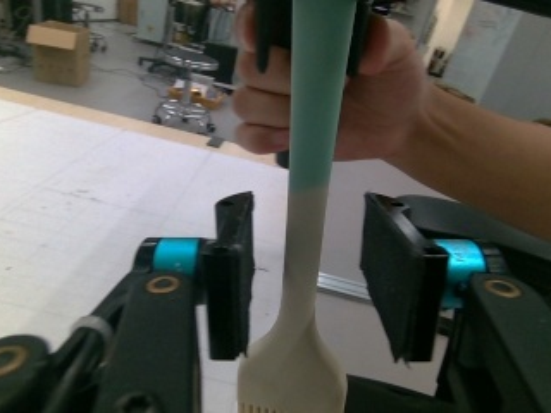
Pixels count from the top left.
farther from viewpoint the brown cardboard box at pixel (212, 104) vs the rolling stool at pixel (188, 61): The brown cardboard box
